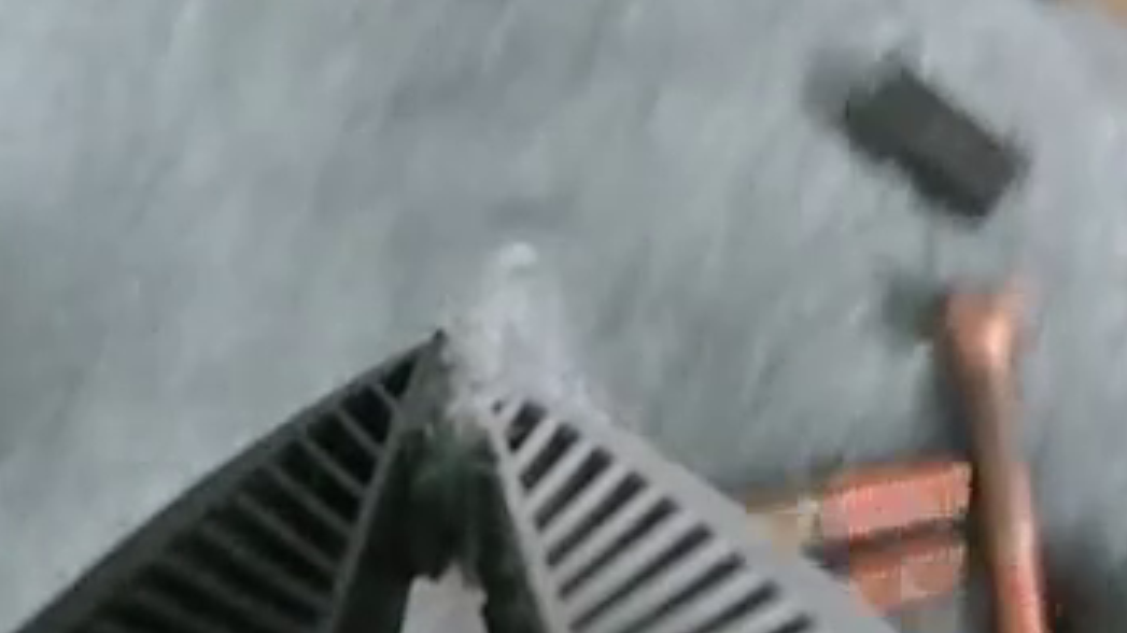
In camera coordinates, the bolts have a depth of 24.1cm.
The breadth of the lone sleeve is about 1.6cm.
A straight line from the lone sleeve @ x=928, y=134 to the bolts @ x=896, y=502 would be 6.7cm long.
At full length, the lone sleeve measures close to 3.3cm.
